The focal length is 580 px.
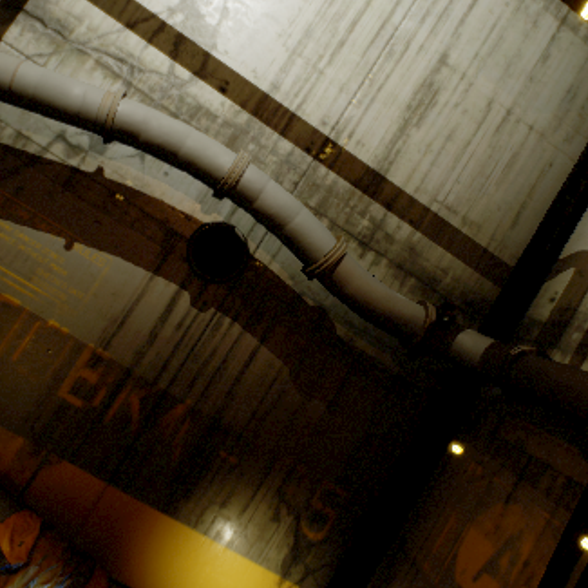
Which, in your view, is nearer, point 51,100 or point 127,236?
point 51,100

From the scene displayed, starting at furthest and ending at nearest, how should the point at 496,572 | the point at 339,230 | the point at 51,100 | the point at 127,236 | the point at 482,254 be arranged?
the point at 482,254 → the point at 339,230 → the point at 127,236 → the point at 496,572 → the point at 51,100

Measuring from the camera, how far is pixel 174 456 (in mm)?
7847

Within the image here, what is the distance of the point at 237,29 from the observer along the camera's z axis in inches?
293

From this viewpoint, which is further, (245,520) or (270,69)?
(245,520)

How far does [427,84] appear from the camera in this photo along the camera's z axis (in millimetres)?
8120

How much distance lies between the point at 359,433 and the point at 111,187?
188 inches

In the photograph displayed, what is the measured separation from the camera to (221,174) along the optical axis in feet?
21.0

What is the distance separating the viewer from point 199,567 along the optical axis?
807cm

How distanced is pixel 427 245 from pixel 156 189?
3.89m

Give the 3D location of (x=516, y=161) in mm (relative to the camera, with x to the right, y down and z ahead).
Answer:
(3280, -1985, 8540)

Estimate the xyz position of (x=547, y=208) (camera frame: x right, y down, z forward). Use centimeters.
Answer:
(378, -131, 873)

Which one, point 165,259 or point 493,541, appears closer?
point 493,541

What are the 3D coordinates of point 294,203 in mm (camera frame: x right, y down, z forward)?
(-8, -1077, 6678)

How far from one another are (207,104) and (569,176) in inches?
216

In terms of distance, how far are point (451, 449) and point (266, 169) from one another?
453 cm

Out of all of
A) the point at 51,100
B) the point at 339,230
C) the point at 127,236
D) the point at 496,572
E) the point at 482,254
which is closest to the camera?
the point at 51,100

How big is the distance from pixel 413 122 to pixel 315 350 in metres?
3.51

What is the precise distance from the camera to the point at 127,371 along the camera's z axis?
759 cm

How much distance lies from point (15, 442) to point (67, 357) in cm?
123

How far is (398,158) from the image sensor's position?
26.7ft

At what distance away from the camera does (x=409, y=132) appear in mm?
8125

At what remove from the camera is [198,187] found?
7548 mm
